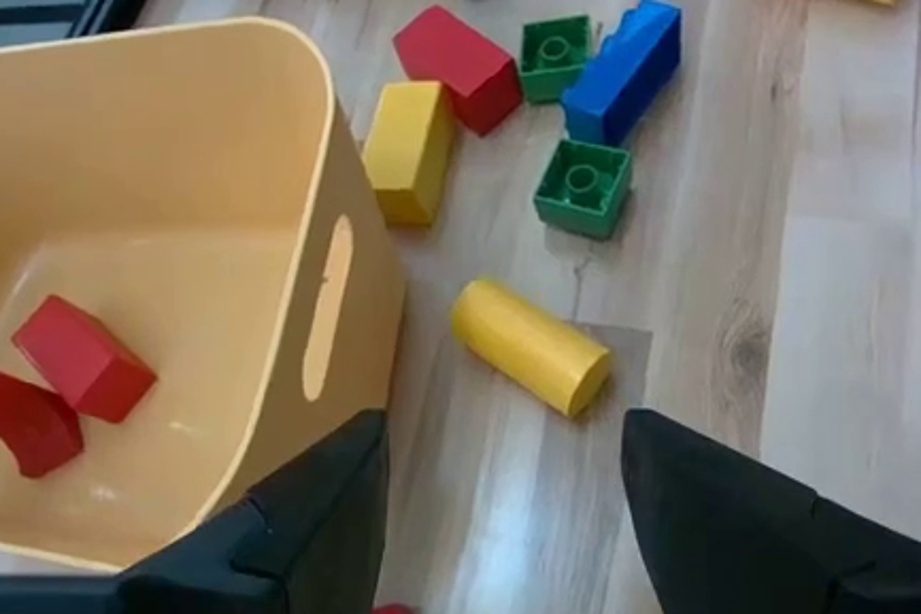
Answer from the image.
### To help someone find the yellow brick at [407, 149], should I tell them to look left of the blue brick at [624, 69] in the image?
yes

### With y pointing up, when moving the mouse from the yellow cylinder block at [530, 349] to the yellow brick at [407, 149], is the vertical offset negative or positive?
positive

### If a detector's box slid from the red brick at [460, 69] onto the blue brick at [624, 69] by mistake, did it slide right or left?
right

